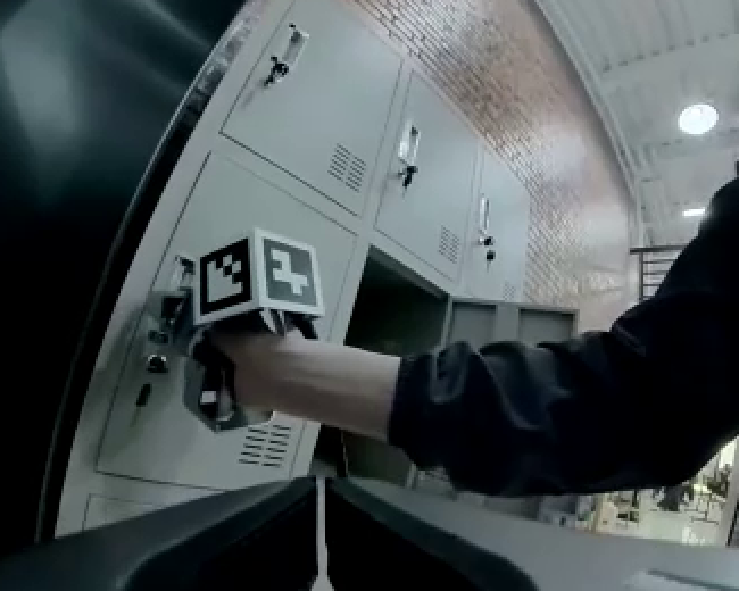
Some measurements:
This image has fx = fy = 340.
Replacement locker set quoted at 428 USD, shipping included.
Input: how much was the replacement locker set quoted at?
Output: 428 USD
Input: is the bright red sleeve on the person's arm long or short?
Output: long, but it's black, not red
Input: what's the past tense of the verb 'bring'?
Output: brought
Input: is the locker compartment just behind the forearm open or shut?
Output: open
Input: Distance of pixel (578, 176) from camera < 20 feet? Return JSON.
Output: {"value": true}
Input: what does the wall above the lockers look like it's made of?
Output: It looks like brick.
